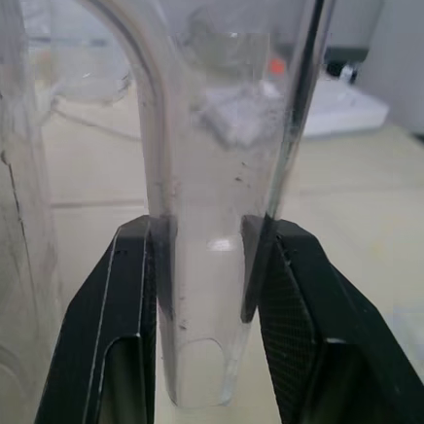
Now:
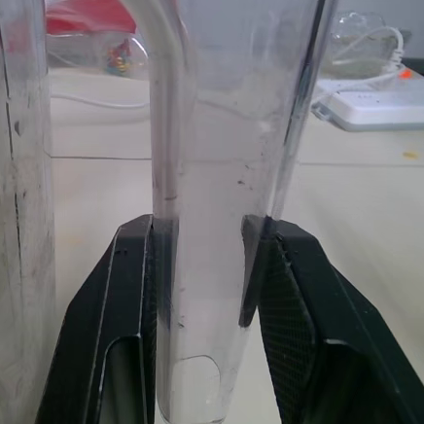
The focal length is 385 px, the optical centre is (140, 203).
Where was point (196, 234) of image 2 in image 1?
moved
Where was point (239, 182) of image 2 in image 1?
moved
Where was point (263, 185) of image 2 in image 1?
moved
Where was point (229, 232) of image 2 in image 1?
moved
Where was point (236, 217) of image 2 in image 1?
moved
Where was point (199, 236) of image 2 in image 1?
moved
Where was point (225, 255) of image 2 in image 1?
moved
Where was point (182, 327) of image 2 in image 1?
moved
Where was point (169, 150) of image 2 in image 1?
moved
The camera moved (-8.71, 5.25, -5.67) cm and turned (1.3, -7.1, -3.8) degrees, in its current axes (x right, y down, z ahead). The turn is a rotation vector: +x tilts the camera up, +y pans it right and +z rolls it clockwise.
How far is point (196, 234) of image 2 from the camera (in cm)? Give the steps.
Same point in image 1: it moved, so can't triangulate
Estimated depth ≈ 7.4 cm
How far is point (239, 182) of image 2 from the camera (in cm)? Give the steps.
Same point in image 1: it moved, so can't triangulate
Estimated depth ≈ 7.0 cm
